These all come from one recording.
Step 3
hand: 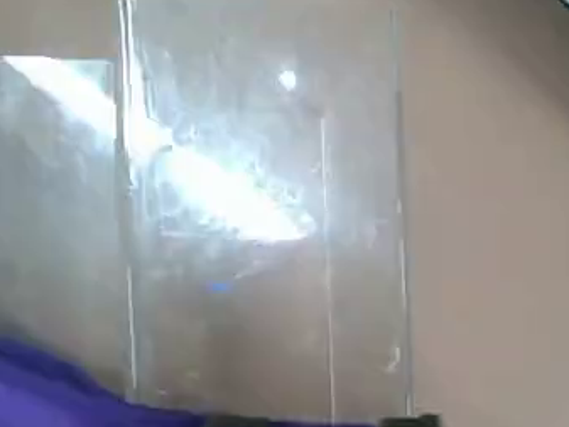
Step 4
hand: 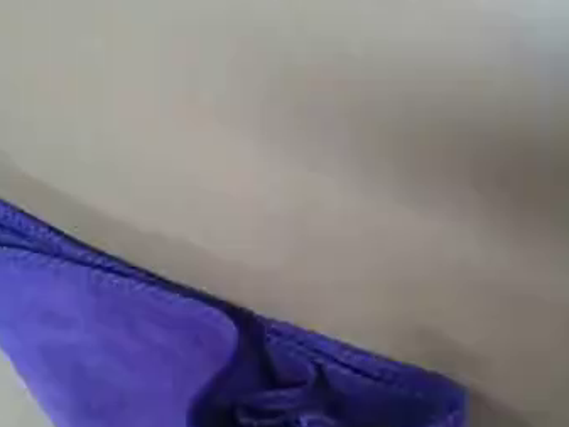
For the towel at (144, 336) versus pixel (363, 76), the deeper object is the towel at (144, 336).
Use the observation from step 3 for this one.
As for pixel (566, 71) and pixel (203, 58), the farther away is pixel (566, 71).
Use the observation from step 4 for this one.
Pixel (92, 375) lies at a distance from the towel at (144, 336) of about 0.032 m.
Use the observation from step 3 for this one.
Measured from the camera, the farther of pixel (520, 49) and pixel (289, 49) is pixel (520, 49).
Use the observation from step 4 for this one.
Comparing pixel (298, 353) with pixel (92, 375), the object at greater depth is pixel (92, 375).
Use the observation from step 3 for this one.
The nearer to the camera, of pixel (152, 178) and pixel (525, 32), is pixel (152, 178).
